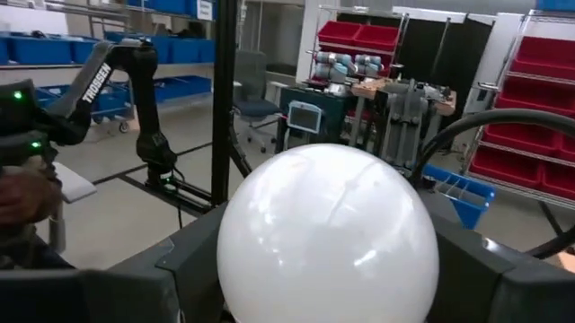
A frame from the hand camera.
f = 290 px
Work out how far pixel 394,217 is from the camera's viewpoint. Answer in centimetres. 7.5 cm
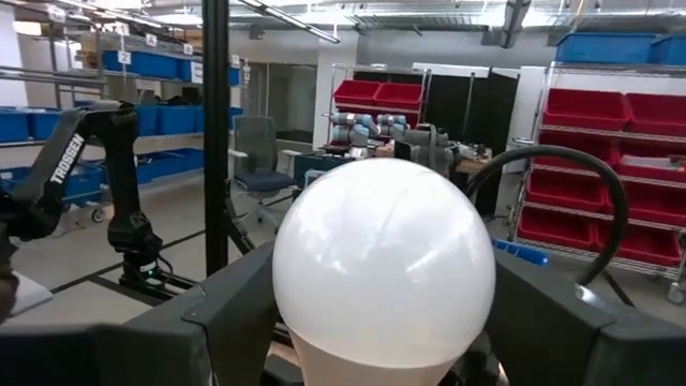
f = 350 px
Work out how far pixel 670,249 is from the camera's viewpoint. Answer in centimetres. 265.7 cm
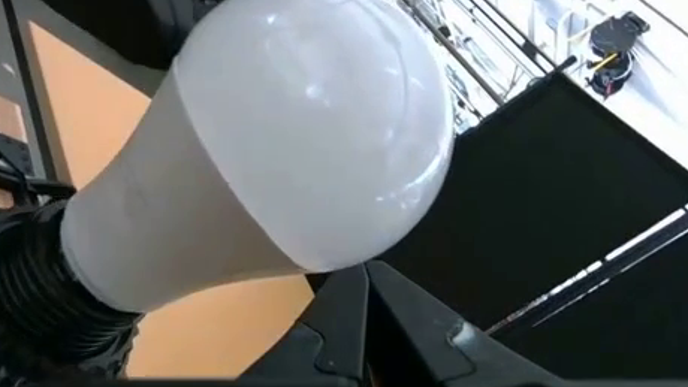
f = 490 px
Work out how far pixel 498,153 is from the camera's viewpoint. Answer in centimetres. 130.1 cm
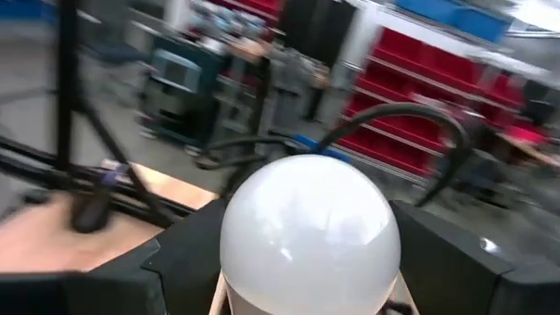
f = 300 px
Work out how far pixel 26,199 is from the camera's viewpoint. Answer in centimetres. 56.0 cm
